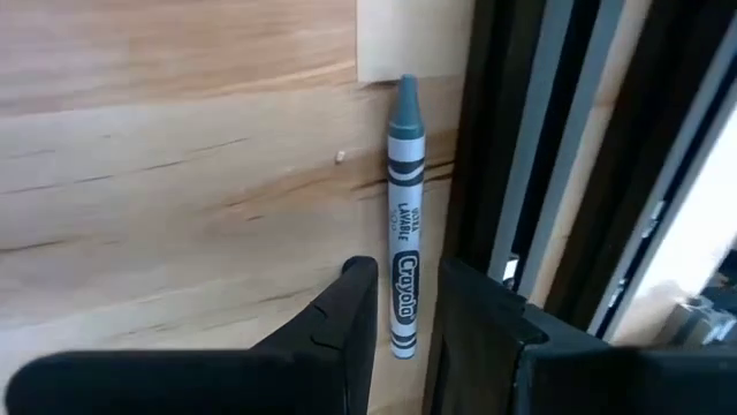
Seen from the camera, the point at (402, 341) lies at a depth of 5 inches.
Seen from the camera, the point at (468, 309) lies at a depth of 3 inches.
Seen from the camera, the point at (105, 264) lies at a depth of 3 inches.
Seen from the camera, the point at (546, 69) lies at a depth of 3 inches.
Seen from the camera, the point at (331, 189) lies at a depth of 3 inches.
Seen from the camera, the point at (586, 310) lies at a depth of 6 inches.
